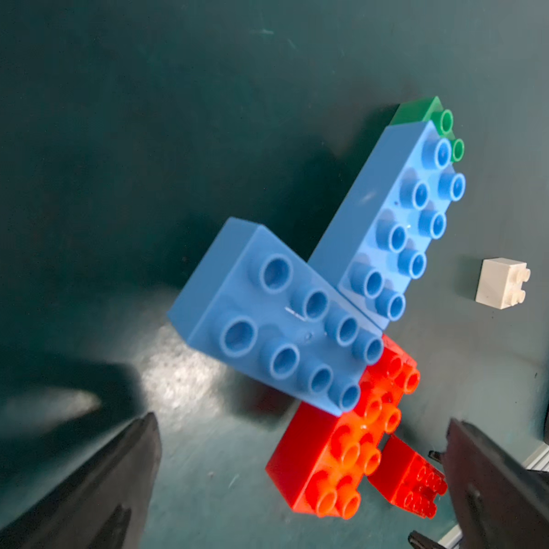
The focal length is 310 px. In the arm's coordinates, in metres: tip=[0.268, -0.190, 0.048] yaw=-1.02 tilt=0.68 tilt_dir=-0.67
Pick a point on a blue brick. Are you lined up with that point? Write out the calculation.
Blue brick: at (257, 311)
Spot straight below the gripper: (247, 380)
Gap right in the picture: about -0.015 m (measured parallel to the ground, though from here the point appears right of the landing spot)
Gap up in the picture: about 0.044 m
Picture right, in the arm's axes = (cos(yaw), sin(yaw)) = (cos(-1.02), sin(-1.02)) = (0.523, -0.852)
Picture up, in the arm's axes = (-sin(yaw), cos(yaw)) = (0.852, 0.523)
Move = gap right * picture right + gap up * picture up = -0.015 * (0.523, -0.852) + 0.044 * (0.852, 0.523) = (0.030, 0.036) m
Goal = tip + move = (0.268, -0.190) + (0.030, 0.036) = (0.298, -0.154) m
Distance to move = sqrt(0.030^2 + 0.036^2) = 0.047 m
Lined up (within 0.02 m)? 0.047 >= 0.02, so no
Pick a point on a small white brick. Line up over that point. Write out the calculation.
Small white brick: at (504, 273)
Spot straight below the gripper: (247, 380)
Gap right in the picture: about 0.197 m
Gap up in the picture: about 0.013 m
Picture right, in the arm's axes = (cos(yaw), sin(yaw)) = (cos(-1.02), sin(-1.02)) = (0.523, -0.852)
Picture up, in the arm's axes = (-sin(yaw), cos(yaw)) = (0.852, 0.523)
Move = gap right * picture right + gap up * picture up = 0.197 * (0.523, -0.852) + 0.013 * (0.852, 0.523) = (0.114, -0.161) m
Goal = tip + move = (0.268, -0.190) + (0.114, -0.161) = (0.382, -0.351) m
Distance to move = sqrt(0.114^2 + (-0.161)^2) = 0.197 m
Lined up before moving (within 0.02 m)? 0.197 >= 0.02, so no
